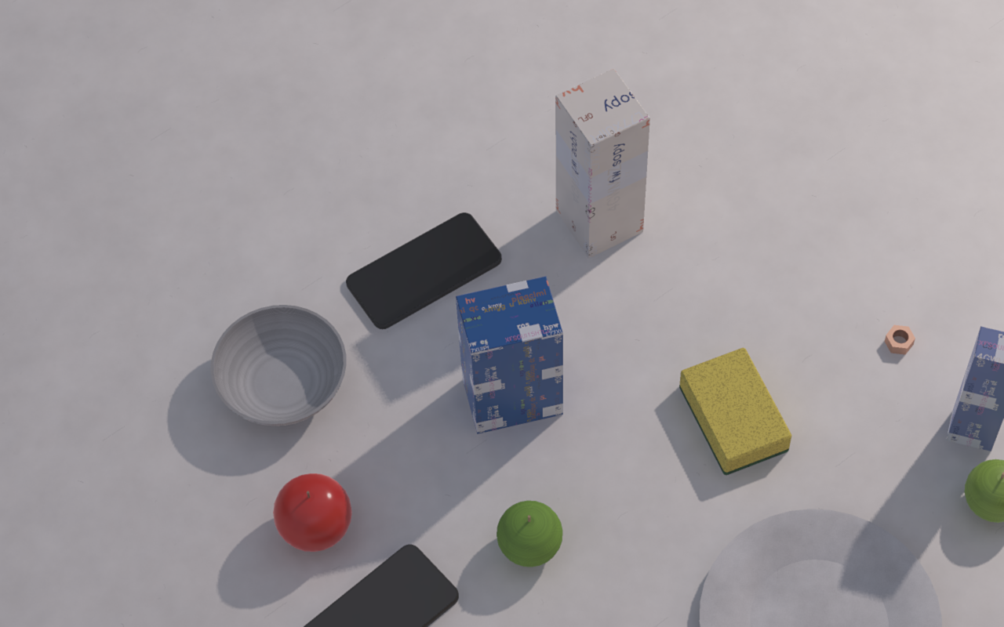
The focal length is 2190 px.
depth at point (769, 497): 2.1 meters.
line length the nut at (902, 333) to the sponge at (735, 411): 0.2 meters.
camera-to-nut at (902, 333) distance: 2.2 meters.
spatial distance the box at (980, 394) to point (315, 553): 0.7 meters.
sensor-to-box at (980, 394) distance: 2.1 meters.
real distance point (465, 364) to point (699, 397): 0.2 meters.
